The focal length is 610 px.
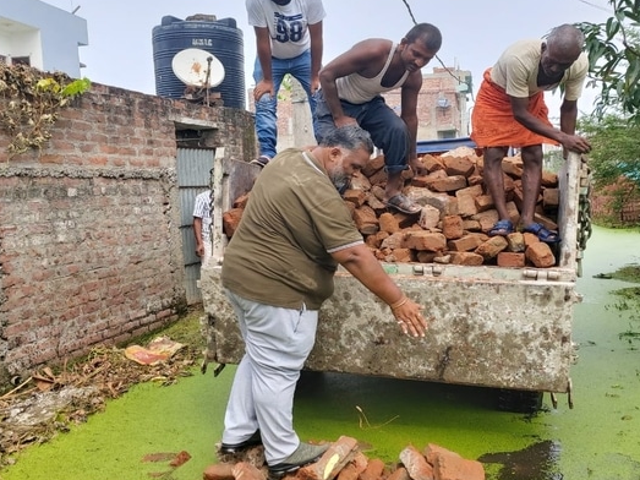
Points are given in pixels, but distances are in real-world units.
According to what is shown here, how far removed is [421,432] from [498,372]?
2.33 ft

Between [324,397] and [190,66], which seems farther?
[190,66]

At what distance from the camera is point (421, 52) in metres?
3.35

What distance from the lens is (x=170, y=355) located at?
4.78 metres

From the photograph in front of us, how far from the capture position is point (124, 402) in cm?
395

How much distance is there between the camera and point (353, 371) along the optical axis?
2.99m

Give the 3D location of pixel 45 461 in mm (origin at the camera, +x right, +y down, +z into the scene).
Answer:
(-1434, 1156, 3134)

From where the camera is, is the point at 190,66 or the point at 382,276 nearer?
the point at 382,276

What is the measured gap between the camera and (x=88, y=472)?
9.85 feet

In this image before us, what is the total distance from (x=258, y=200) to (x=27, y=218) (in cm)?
228

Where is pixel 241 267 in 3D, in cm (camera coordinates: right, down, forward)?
(-35, 12, 273)

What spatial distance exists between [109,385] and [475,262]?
262 centimetres

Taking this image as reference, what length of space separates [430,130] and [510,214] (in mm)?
26343

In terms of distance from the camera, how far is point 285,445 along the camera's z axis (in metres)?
2.79

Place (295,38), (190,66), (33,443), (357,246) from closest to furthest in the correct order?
1. (357,246)
2. (33,443)
3. (295,38)
4. (190,66)

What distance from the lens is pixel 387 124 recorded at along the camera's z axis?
3703 mm

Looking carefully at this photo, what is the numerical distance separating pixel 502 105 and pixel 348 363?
183 centimetres

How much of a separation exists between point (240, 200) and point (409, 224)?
984mm

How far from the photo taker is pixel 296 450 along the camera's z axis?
9.18 ft

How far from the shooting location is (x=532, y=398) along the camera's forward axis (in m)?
3.46

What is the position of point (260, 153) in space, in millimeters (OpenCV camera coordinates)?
(-436, -626, 4406)

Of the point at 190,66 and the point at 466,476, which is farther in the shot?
the point at 190,66

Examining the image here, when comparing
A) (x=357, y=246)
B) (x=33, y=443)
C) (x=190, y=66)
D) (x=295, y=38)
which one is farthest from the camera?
(x=190, y=66)
